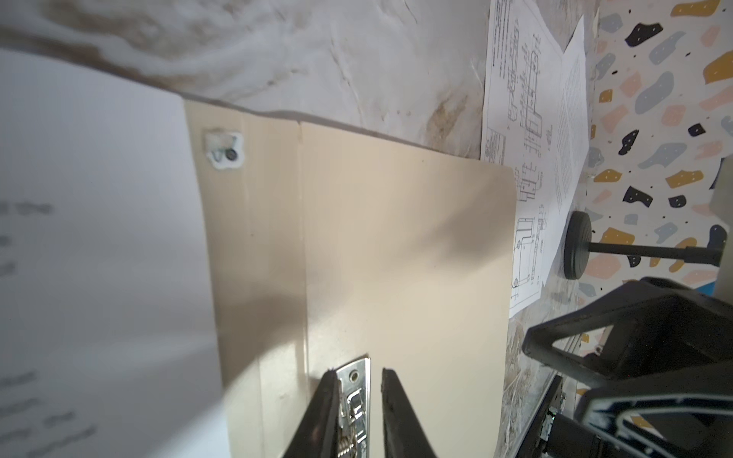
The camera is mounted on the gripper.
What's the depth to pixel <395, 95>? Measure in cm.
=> Roughly 14 centimetres.
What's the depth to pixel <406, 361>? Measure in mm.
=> Somewhere near 163 millimetres.
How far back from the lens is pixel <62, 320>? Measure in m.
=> It's 0.07 metres away.
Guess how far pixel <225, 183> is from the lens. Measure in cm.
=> Close to 9 centimetres.
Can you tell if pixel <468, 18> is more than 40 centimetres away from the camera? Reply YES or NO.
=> NO
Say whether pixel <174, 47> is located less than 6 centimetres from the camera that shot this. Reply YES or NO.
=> NO
